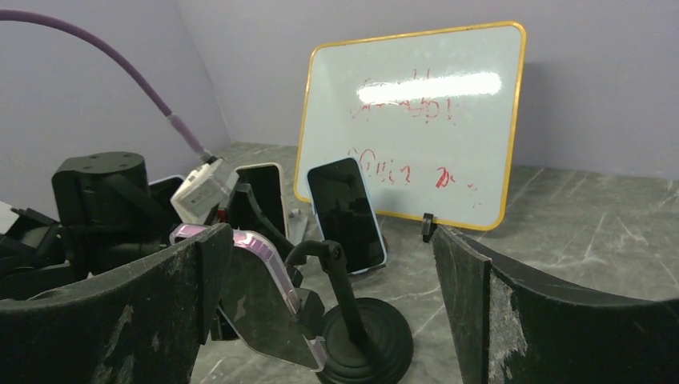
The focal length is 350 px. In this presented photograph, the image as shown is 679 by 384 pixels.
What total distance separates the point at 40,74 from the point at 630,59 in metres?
0.96

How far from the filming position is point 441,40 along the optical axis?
49.8cm

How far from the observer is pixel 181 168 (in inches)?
35.26

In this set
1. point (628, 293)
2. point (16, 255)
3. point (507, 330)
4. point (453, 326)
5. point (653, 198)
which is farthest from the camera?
point (653, 198)

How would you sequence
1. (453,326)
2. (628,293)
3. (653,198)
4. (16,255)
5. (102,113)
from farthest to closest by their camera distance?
(102,113), (653,198), (628,293), (16,255), (453,326)

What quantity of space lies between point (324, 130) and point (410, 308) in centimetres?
32.5

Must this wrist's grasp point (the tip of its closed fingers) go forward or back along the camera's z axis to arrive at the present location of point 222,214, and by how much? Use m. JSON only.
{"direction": "forward", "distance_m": 0.199}

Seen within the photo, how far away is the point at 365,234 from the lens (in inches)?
17.83

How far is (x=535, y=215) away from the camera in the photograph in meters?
0.49

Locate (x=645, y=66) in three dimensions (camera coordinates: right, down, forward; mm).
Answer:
(389, -160, 446)

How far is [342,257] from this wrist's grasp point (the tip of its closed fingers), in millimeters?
161

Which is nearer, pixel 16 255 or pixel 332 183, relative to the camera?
pixel 16 255

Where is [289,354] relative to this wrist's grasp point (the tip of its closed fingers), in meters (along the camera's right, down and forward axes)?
(-0.037, 0.107, 0.116)

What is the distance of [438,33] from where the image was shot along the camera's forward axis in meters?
0.50

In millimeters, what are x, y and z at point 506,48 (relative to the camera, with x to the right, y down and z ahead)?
(211, -187, 453)

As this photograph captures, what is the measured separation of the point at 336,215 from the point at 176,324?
1.164ft

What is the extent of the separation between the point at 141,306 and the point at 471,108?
47.0cm

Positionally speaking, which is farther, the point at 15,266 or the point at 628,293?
the point at 628,293

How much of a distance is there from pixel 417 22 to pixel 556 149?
1.001 ft

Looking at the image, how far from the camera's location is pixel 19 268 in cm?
29.0

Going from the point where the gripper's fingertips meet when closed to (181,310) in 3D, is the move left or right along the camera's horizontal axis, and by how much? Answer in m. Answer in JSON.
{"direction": "left", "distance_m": 0.045}

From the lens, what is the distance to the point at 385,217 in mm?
561

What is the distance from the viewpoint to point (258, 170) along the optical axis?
49.0 centimetres

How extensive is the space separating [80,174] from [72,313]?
0.965ft

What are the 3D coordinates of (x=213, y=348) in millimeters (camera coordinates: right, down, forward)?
(-161, 193, 420)

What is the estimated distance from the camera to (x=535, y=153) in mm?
580
